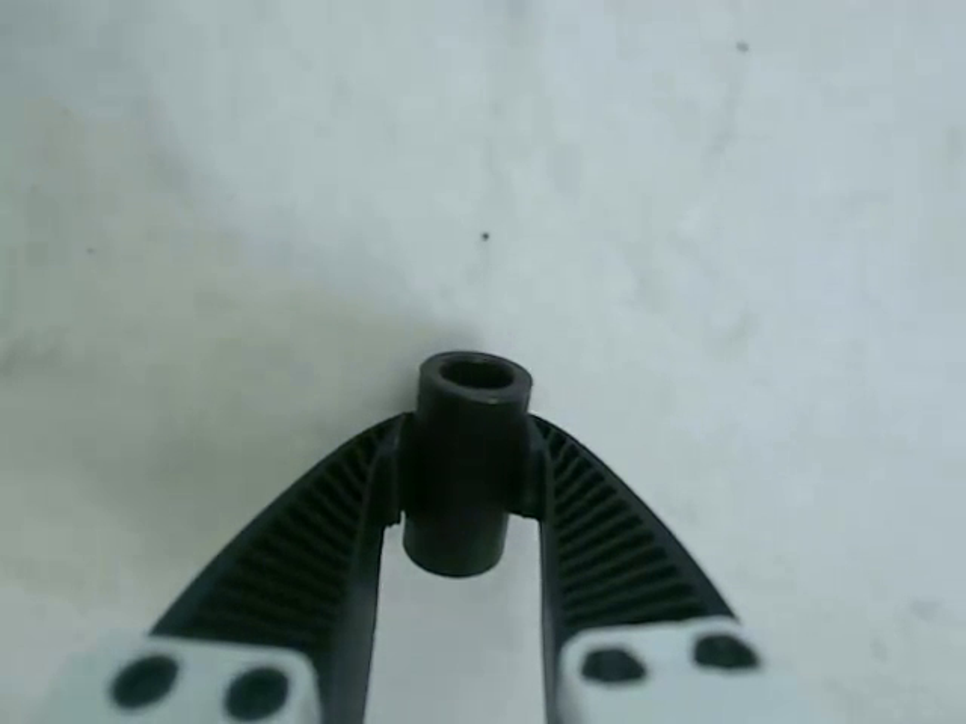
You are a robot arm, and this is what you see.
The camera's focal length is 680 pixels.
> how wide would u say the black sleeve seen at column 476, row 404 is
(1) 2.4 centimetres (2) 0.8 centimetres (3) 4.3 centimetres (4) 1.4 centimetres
(1)
